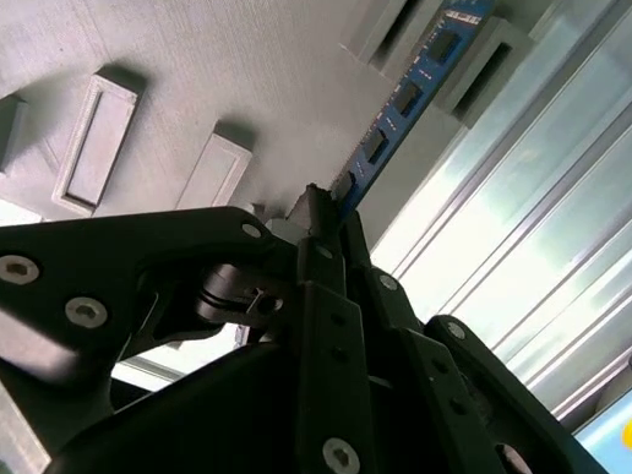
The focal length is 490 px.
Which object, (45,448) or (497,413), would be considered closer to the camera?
(45,448)

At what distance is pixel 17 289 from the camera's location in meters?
0.07

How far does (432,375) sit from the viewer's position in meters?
0.09

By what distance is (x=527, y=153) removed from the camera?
8.76 inches

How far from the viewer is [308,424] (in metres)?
0.07

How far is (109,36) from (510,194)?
18.4 centimetres

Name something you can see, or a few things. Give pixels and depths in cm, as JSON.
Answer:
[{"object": "grey holder", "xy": [98, 143], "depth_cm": 18.7}]

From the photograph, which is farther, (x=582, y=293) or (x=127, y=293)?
(x=582, y=293)

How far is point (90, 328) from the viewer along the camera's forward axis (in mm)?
70

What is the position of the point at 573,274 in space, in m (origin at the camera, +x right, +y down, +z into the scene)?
(0.135, 0.020, 0.260)

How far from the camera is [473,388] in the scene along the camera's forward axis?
0.11 m

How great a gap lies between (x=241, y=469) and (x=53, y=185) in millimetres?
181

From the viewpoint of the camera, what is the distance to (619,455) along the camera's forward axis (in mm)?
288

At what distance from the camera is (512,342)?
0.28 metres

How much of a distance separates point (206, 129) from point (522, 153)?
0.14m

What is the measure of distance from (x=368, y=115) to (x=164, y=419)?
0.16m

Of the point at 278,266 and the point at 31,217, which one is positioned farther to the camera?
the point at 31,217

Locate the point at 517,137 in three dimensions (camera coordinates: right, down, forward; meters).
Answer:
(0.088, -0.043, 0.218)
